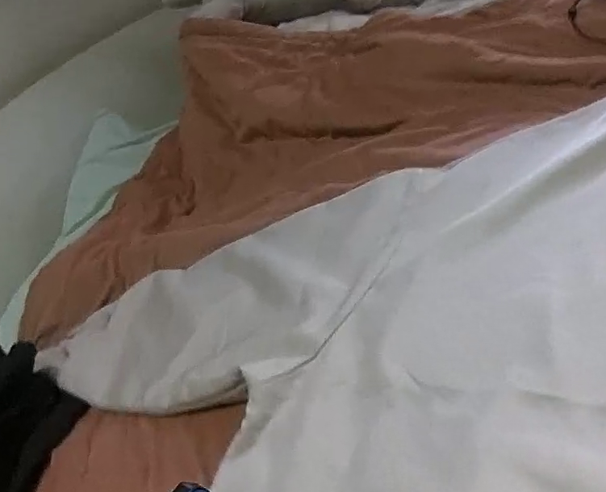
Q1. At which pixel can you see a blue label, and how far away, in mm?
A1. This photo doesn't show any blue label.

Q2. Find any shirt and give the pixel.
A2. (573, 315)

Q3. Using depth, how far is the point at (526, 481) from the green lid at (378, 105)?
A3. I can't find the green lid in this picture.

